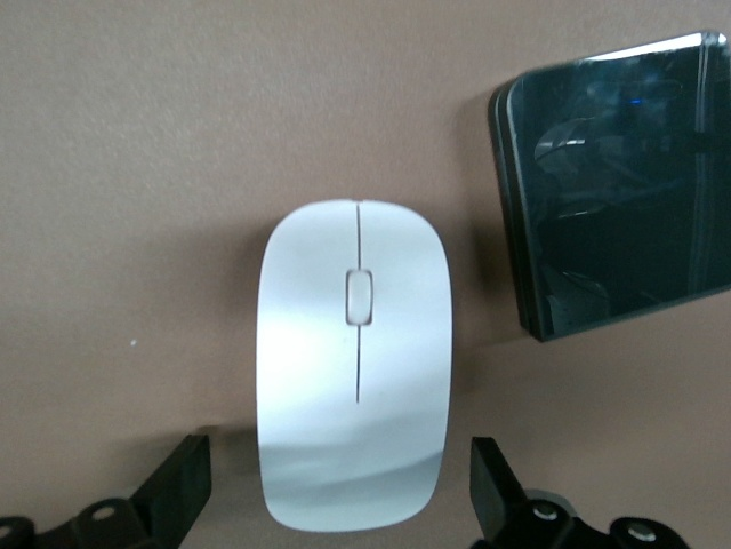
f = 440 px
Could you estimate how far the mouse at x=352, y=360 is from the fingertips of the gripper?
About 4.9 centimetres from the mouse at x=352, y=360.
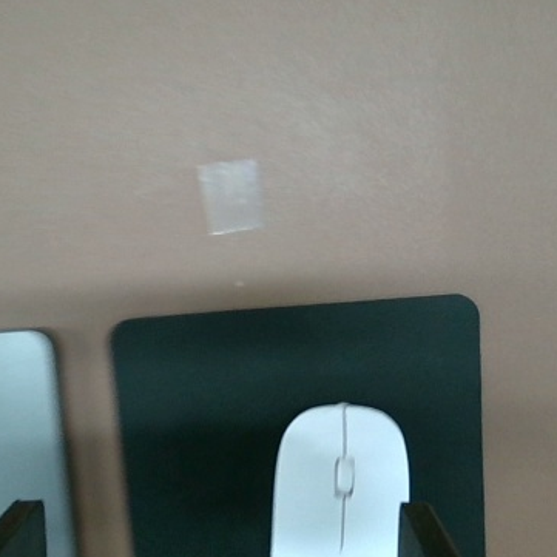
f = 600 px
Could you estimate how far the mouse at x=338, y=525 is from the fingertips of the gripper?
About 11.5 centimetres from the mouse at x=338, y=525.
